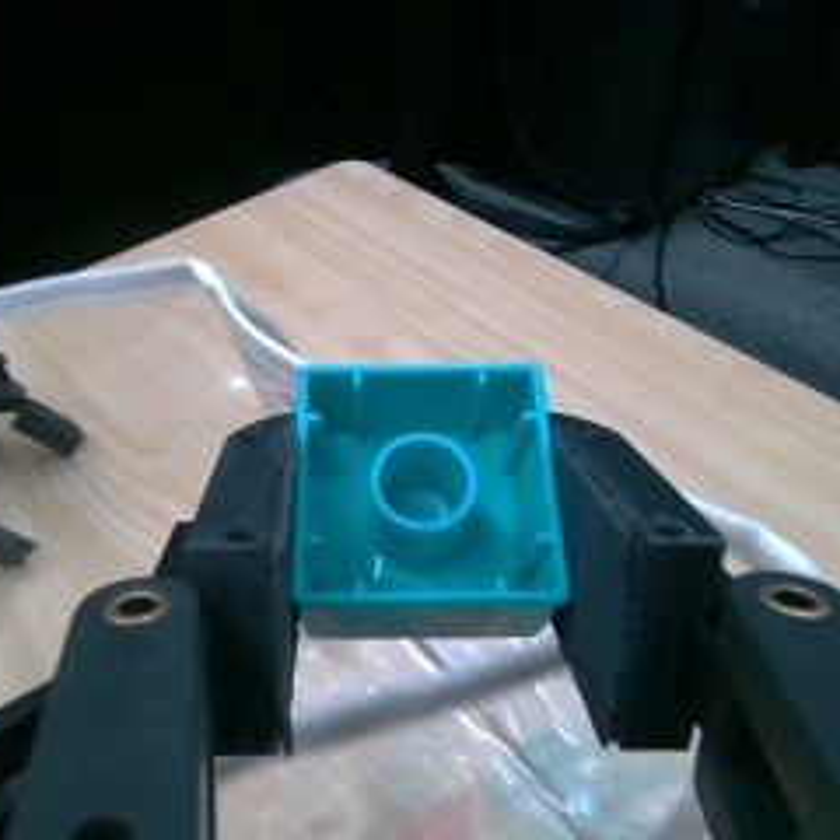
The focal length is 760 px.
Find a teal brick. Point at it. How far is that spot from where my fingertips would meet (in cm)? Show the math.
Where the fingertips would meet: at (412, 465), depth ≈ 11.2 cm
Teal brick: at (425, 495), depth ≈ 10.8 cm
Forward = object depth - fingertip depth = 10.8 - 11.2 = -0.4 cm
Right of the fingertips ≈ 0.2 cm
Down from the fingertips ≈ 0.4 cm
Total distance = √(forward² + right² + down²) = √((-0.4)² + 0.2² + 0.4²) = 0.6 cm
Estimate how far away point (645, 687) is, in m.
0.08
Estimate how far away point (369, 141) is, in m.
1.75
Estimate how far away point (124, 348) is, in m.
0.54
